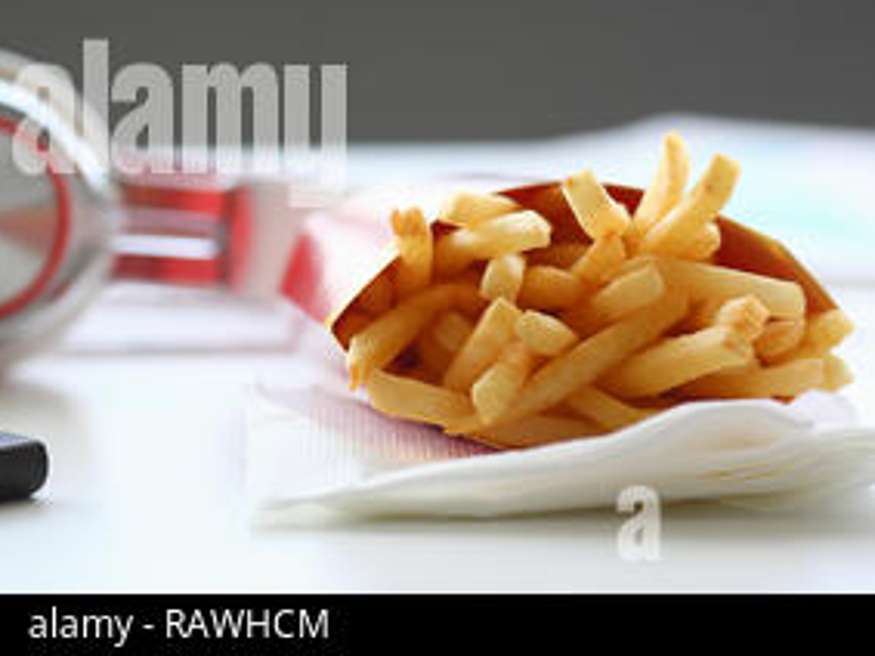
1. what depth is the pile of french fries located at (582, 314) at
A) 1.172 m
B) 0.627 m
B
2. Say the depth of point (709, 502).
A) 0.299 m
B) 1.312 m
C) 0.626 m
C
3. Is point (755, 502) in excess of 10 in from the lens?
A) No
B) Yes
B
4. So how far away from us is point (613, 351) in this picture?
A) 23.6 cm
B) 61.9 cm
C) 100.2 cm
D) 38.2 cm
B
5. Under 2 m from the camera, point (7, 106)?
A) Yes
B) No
A
